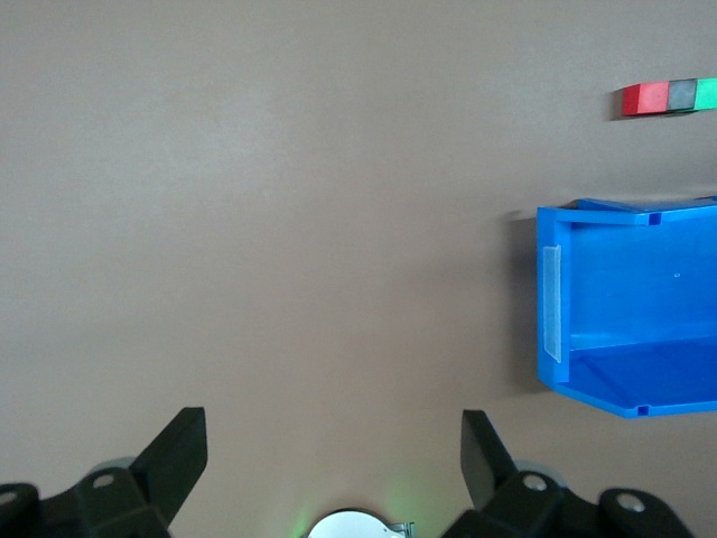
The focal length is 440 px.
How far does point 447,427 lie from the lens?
666mm

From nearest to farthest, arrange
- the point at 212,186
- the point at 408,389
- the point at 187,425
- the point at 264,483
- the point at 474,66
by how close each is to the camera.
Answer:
the point at 187,425 < the point at 474,66 < the point at 212,186 < the point at 408,389 < the point at 264,483

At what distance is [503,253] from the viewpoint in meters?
0.60

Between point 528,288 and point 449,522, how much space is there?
0.41 m

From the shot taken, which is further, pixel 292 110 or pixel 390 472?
pixel 390 472

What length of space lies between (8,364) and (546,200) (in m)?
0.82

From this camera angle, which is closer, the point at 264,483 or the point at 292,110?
the point at 292,110

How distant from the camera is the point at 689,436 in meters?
0.66

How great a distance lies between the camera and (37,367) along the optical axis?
0.65 metres

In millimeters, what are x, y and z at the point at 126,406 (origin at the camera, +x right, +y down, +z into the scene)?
(-364, 205, 665)

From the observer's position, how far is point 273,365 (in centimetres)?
64.5

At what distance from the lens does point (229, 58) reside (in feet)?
1.79

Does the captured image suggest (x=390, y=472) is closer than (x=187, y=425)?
No

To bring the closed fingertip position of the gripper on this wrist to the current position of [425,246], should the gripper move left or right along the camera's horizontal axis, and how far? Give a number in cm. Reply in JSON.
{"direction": "right", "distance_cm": 9.7}

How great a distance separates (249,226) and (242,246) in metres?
0.03

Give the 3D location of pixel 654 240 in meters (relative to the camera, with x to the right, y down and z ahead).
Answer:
(0.404, -0.046, 0.594)

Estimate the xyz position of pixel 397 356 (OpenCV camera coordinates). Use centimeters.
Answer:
(5.2, 12.2, 63.9)

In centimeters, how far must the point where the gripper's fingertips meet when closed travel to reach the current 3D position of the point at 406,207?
45.6

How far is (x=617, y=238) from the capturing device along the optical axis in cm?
59.4

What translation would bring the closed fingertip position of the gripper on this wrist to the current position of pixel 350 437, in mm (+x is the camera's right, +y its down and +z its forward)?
(-8, 192, 508)

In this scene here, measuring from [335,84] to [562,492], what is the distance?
54.2 centimetres

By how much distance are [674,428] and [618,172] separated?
40.6 cm

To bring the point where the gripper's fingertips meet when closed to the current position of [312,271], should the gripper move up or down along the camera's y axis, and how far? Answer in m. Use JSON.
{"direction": "up", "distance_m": 0.065}

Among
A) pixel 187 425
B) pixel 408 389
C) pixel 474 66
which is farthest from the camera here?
pixel 408 389

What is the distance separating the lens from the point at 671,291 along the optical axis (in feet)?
2.00

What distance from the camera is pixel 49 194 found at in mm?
589

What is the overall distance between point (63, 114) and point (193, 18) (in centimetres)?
21.4
